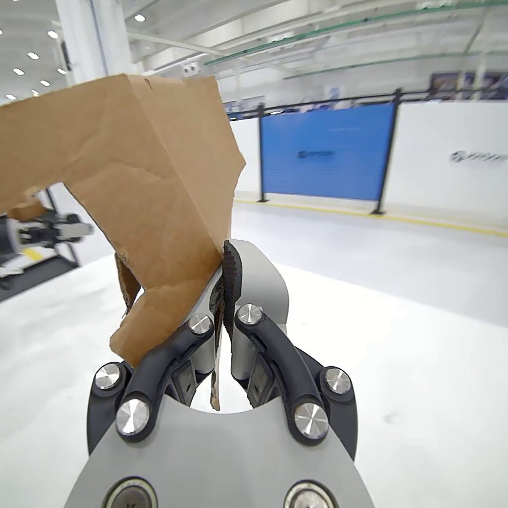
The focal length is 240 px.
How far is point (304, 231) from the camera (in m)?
2.32
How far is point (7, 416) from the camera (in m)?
0.28
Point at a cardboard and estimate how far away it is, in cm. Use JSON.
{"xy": [147, 154], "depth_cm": 9.0}
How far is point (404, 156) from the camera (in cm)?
215.8
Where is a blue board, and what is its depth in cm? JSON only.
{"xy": [318, 154], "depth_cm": 261.5}
